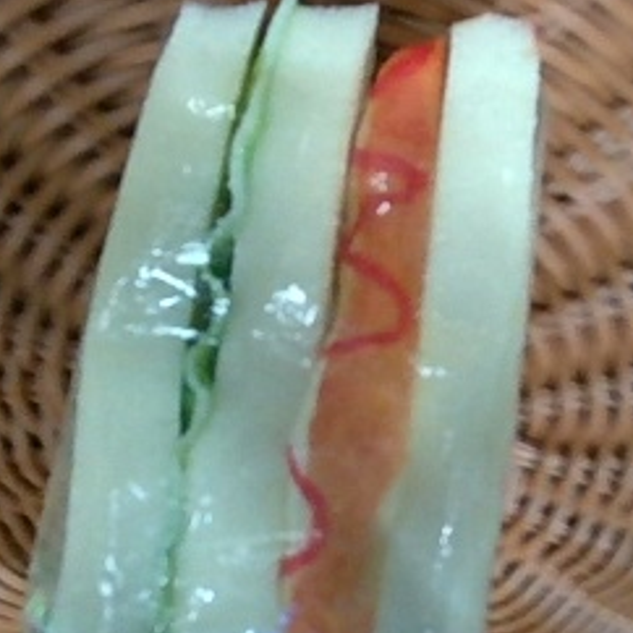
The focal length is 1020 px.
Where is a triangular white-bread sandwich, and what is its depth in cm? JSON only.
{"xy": [265, 547], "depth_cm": 10.8}
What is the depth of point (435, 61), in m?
0.125
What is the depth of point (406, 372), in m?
0.112
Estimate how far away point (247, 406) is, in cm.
11.2
